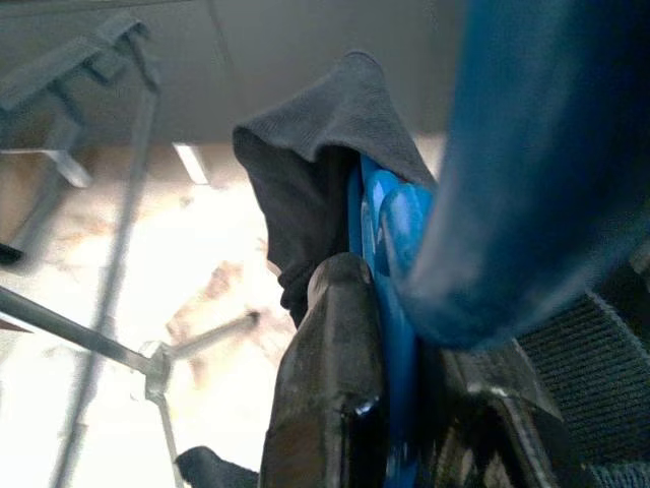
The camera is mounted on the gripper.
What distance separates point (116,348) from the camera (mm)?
490 mm
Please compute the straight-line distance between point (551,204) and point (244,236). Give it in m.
1.098 m
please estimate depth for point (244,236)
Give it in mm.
1128 mm
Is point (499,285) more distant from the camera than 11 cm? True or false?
False
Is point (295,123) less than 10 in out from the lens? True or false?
True
